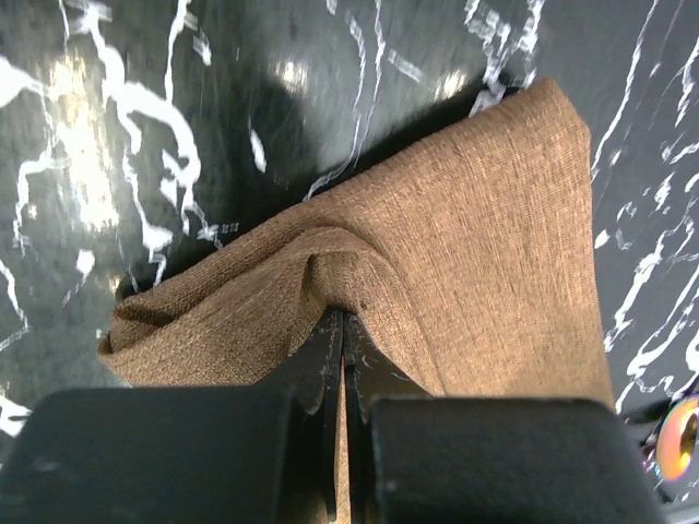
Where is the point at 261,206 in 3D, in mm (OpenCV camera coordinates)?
(-27, -18, 129)

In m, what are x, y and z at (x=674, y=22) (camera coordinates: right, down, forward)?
(0.104, -0.079, 0.136)

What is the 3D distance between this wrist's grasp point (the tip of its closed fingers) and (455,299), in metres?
0.041

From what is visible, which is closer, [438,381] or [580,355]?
[438,381]

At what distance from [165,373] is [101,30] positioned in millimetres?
92

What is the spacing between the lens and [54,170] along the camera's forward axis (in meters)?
0.108

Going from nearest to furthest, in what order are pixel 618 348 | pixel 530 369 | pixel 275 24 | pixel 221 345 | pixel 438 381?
pixel 275 24, pixel 221 345, pixel 438 381, pixel 530 369, pixel 618 348

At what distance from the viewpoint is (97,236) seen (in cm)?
12.0

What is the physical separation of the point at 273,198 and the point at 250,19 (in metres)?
0.047

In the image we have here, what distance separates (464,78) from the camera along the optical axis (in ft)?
0.414

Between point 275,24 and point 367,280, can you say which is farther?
point 367,280

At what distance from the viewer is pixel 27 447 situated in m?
0.031

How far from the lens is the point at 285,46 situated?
109 mm

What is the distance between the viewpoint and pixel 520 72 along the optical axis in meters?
0.130

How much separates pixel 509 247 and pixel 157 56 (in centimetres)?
12.2

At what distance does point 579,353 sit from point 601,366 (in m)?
0.022

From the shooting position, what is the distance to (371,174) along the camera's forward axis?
12.8 centimetres

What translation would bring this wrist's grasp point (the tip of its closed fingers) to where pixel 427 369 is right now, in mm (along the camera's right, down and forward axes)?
(30, 19, 8)

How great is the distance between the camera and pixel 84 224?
0.384 ft

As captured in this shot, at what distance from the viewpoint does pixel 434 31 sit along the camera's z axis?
4.61 inches

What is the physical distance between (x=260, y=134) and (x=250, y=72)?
16 mm

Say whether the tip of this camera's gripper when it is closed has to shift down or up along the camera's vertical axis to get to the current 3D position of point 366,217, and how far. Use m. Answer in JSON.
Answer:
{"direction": "up", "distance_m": 0.034}

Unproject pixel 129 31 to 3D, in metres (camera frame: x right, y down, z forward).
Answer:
(-0.052, -0.055, 0.099)

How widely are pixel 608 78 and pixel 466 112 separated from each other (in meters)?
0.052

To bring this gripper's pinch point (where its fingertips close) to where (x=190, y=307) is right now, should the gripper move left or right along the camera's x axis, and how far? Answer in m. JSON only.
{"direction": "left", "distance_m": 0.046}

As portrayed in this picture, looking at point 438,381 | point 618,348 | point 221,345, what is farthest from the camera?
point 618,348

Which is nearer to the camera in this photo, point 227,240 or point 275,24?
point 275,24
